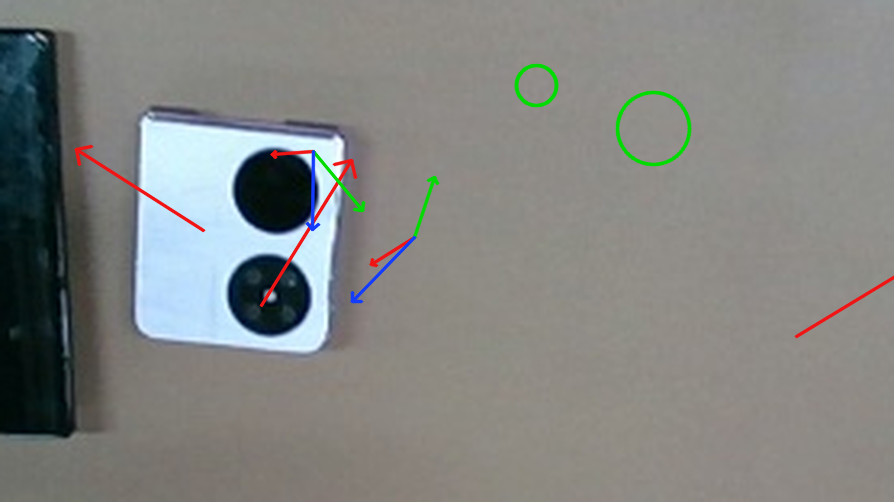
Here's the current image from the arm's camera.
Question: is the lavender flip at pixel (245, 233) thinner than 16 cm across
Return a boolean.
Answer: True

